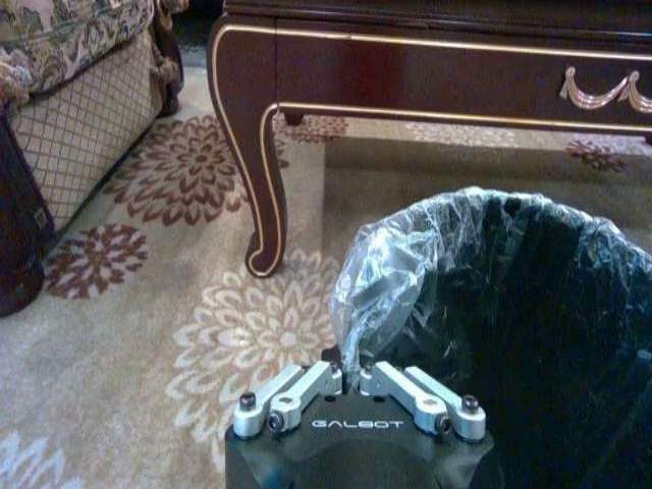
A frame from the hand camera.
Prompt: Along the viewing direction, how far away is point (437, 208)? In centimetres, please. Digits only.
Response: 22.5

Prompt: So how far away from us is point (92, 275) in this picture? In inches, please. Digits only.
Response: 29.8

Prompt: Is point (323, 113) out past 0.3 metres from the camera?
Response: Yep

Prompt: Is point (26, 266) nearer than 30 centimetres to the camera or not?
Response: Nope

